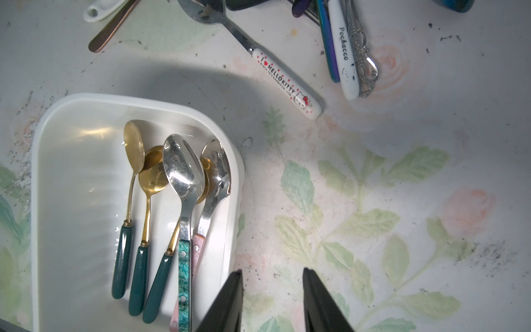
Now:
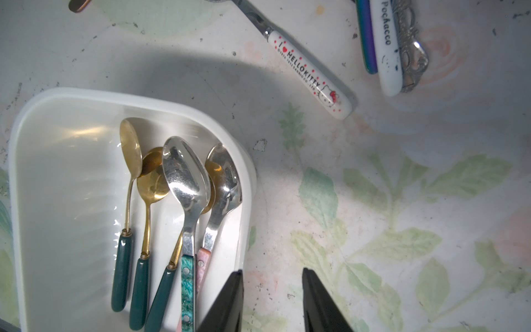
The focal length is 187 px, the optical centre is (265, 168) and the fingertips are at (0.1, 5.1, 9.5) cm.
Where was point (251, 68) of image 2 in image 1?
[238, 78]
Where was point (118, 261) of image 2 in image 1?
[120, 250]
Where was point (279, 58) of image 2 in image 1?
[261, 70]
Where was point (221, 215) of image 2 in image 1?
[214, 203]
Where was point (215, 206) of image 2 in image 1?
[208, 196]
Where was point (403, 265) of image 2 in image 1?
[371, 242]
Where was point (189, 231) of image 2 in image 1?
[186, 221]
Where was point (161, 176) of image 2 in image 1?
[162, 172]
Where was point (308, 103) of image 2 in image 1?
[286, 106]
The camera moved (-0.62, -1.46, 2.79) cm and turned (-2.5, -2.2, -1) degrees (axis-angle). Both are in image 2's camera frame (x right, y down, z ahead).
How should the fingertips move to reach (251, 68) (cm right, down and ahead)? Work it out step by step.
In image 1: (238, 78)
Lens distortion: small
With the camera's turn undone = (238, 78) rotated by (2.5, 2.2, 1) degrees = (246, 68)
Parallax in x = 246 - 251 = -5 px, too small to triangulate
Estimated depth ~ 15.7 cm
Right of the camera ~ -1.2 cm
Down from the camera ~ -7.8 cm
From the fingertips = (right, down, depth) - fingertips = (-1.2, -7.8, 15.7) - (0.1, 5.1, 9.5) = (-1.3, -12.9, 6.2) cm
Would the fingertips close on that exact spot? no
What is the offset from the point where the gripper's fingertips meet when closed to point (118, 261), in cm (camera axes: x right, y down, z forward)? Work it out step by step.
In image 1: (120, 250)
Lens distortion: small
With the camera's turn undone = (120, 250) rotated by (2.5, 2.2, 1) degrees = (132, 236)
Parallax in y = 236 - 261 = -25 px
Pixels from centre = 236 - 168 = 68 px
Depth = (focal length * move down - pixels from centre * move ahead) / parallax = (187 * (-1.46) - 68 * 2.79) / (-25) = (-273.02 - 189.72) / (-25) = -462.74 / (-25) = 18.5 cm
Right of the camera ~ -14.6 cm
Down from the camera ~ 8.6 cm
From the fingertips = (right, down, depth) - fingertips = (-14.6, 8.6, 18.5) - (0.1, 5.1, 9.5) = (-14.7, 3.5, 9.0) cm
Would the fingertips close on that exact spot? no
